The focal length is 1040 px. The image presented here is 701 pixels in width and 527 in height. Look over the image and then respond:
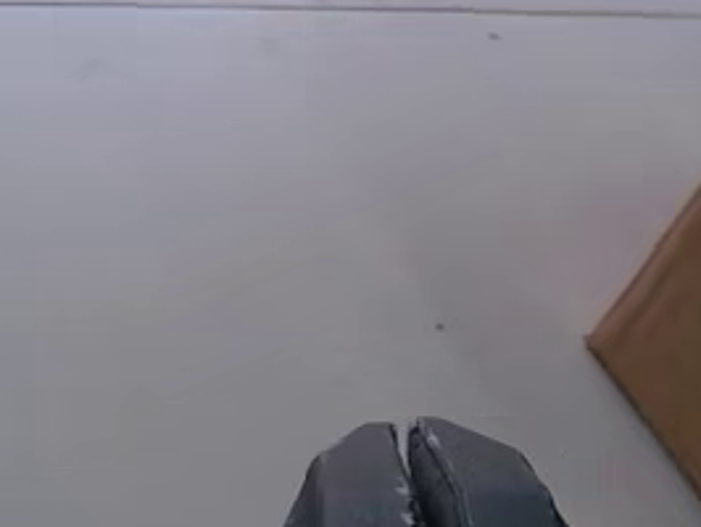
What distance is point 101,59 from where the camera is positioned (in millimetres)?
242

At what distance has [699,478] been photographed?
21.6 cm

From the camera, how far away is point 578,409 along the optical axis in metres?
0.23

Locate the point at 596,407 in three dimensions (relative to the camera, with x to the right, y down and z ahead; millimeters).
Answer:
(54, 32, 229)

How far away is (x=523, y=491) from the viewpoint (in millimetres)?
76

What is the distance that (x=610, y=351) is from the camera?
0.23 metres

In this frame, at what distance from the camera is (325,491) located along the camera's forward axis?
77 mm

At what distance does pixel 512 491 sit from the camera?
0.08m

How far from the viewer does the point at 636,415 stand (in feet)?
0.76

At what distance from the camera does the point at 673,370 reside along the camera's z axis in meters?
0.22
